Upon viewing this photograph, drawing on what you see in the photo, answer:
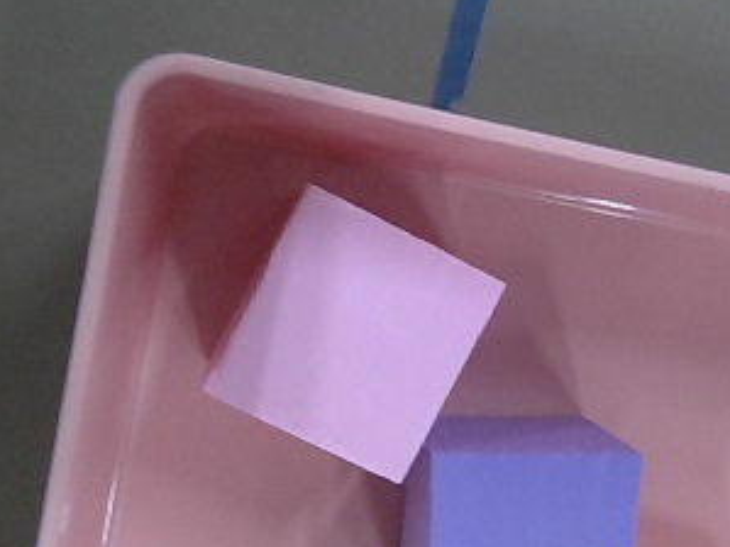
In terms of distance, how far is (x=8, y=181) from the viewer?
1.165 feet

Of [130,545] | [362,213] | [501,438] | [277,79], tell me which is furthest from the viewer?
[130,545]

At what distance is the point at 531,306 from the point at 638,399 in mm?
50

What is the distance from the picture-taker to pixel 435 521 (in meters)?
0.31

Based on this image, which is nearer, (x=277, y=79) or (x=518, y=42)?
(x=277, y=79)

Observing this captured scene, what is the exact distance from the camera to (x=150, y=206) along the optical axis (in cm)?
31.2

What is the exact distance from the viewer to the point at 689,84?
37.7 centimetres

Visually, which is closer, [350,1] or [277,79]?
[277,79]

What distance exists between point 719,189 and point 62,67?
20.0 centimetres

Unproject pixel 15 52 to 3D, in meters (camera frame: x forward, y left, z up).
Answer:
(0.353, 0.105, 0.066)

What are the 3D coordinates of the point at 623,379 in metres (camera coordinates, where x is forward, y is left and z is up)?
(0.380, -0.088, -0.036)

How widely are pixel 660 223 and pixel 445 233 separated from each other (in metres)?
0.07

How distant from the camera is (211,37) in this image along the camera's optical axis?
1.178 feet

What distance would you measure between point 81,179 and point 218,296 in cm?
5.5

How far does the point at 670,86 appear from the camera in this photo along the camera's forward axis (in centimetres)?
37.6

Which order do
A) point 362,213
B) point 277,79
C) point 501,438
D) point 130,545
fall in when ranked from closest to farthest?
point 277,79
point 362,213
point 501,438
point 130,545

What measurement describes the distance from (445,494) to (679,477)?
11.2 cm

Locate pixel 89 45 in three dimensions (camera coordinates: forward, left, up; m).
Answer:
(0.355, 0.083, 0.069)

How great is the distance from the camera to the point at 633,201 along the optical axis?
1.167 feet

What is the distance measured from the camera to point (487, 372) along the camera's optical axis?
374 millimetres

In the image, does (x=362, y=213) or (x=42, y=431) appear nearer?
(x=362, y=213)

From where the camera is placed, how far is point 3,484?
1.182ft

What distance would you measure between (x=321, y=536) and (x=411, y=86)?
15.0cm
